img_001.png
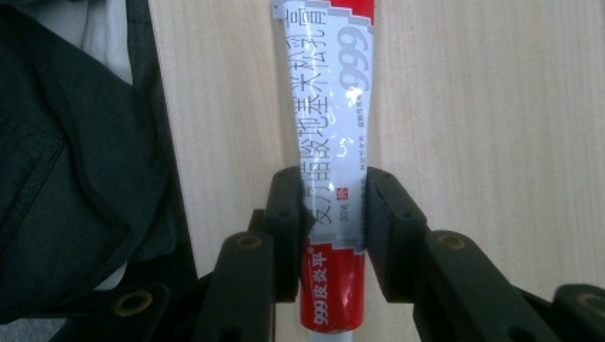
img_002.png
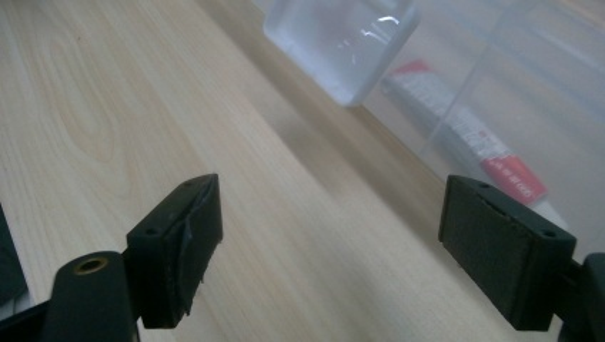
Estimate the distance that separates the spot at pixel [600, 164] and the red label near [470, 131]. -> 80 mm
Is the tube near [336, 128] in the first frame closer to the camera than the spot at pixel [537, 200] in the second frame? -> yes
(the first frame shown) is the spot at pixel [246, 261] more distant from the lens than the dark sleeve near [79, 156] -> no
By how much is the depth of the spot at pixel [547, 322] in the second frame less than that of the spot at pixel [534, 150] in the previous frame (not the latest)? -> 45 mm
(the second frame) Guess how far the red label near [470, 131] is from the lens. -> 173 mm
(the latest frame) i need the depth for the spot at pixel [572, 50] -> 215 mm
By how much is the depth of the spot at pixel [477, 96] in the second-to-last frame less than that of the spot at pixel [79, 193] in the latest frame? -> 70 mm
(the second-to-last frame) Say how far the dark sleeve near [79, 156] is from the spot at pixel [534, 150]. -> 233 mm
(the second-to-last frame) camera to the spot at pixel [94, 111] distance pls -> 186 mm
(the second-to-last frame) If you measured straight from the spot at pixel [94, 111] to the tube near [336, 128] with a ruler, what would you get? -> 170 mm
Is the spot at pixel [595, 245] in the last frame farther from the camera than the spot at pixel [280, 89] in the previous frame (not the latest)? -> yes
